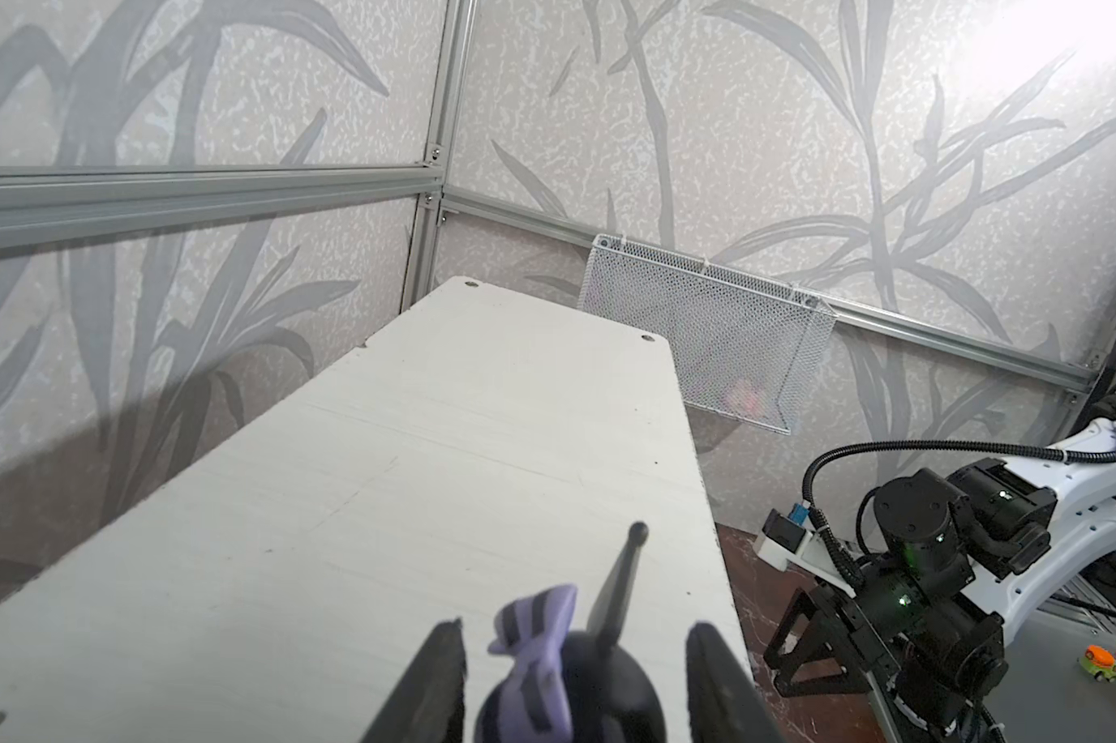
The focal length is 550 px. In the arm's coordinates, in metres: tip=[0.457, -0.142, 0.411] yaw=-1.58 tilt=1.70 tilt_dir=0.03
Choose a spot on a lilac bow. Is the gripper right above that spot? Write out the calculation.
Lilac bow: pixel (562, 721)
Going straight down, the gripper lands at: (575, 653)
Offset right in the image ~ -0.003 m
Offset up in the image ~ -0.017 m
Image right, in the arm's axes = (cos(yaw), sin(yaw)) = (cos(-1.58), sin(-1.58)) = (-0.009, -1.000)
Image up, in the arm's axes = (-sin(yaw), cos(yaw)) = (1.000, -0.009)
Move = offset right * image right + offset up * image up = -0.003 * (-0.009, -1.000) + (-0.017) * (1.000, -0.009) = (-0.017, 0.003) m
Target = tip + move = (0.457, -0.142) + (-0.017, 0.003) = (0.440, -0.139) m
Distance to move = sqrt((-0.017)**2 + 0.003**2) = 0.017 m
Lined up (within 0.02 m)? 0.017 < 0.02, so yes
